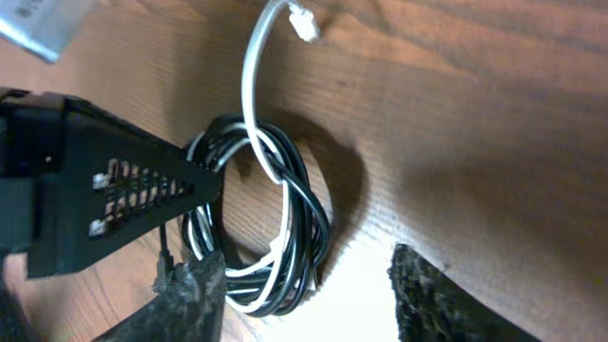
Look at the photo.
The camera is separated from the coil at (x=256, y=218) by 7.4 inches.
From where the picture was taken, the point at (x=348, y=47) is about 6.5 inches away.
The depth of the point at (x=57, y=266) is 4.8 inches.
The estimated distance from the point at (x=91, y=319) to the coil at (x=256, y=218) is 8.6 inches.
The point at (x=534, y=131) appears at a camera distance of 4.7 inches.
